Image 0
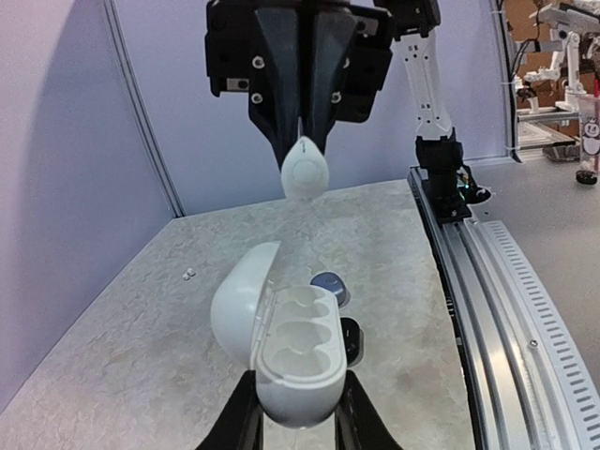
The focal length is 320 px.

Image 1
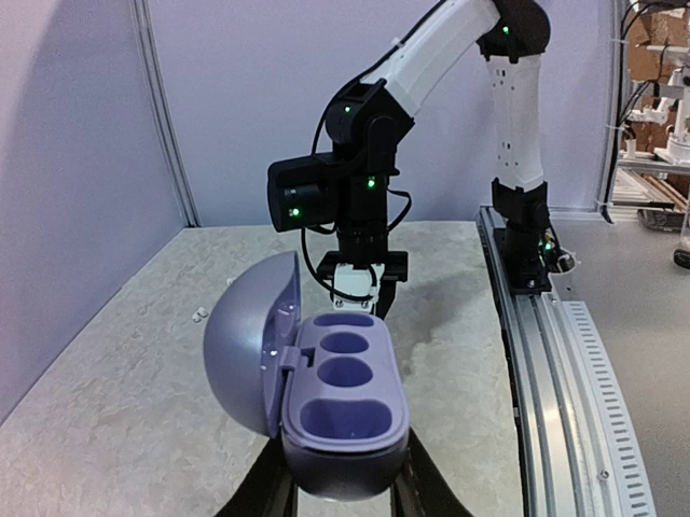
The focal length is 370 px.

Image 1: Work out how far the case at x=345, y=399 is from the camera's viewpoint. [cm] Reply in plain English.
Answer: The camera is 7.2 cm from the case at x=345, y=399.
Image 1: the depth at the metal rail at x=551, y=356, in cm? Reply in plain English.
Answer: The depth is 39.7 cm.
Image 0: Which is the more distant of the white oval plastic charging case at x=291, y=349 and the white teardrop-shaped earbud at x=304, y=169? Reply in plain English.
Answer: The white teardrop-shaped earbud sits farther back.
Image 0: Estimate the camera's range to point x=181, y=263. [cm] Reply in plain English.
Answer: Around 66.6 cm.
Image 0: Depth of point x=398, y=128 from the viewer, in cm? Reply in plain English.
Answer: Estimated at 76.9 cm.
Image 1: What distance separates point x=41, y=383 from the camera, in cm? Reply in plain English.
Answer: Approximately 43.8 cm.
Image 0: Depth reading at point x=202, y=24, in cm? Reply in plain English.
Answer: 72.8 cm, roughly.
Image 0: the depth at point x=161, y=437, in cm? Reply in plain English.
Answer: About 28.8 cm from the camera.
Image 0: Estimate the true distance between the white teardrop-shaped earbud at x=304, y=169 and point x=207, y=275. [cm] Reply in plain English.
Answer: About 54.1 cm, straight-line.
